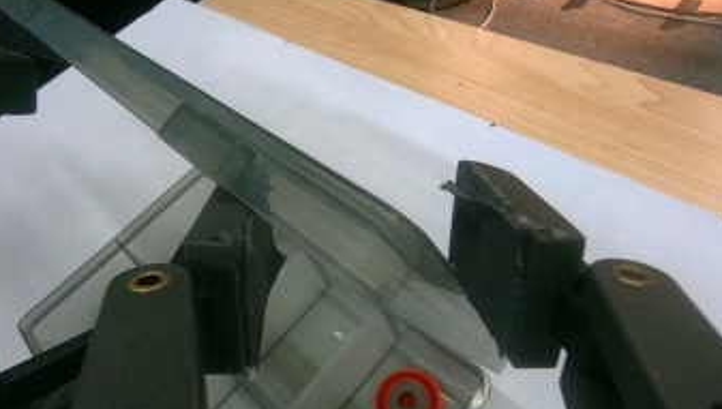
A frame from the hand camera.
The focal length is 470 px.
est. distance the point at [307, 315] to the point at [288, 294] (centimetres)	1.6
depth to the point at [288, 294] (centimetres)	24.9
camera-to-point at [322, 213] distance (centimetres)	8.5
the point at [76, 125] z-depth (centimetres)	39.5
